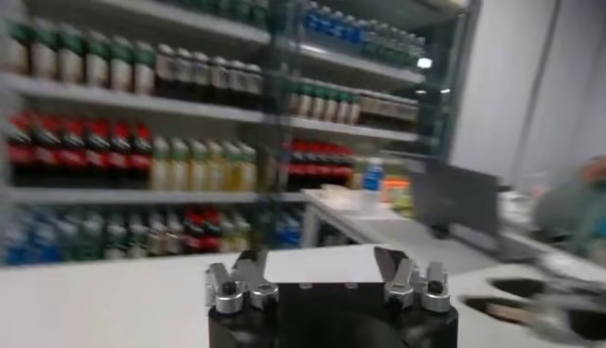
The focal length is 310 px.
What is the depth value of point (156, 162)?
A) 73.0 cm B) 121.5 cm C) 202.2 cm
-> B
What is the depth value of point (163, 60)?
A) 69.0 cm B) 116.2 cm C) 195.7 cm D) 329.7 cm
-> B
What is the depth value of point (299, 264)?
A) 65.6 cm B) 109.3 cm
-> A
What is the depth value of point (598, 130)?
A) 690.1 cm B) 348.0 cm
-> B
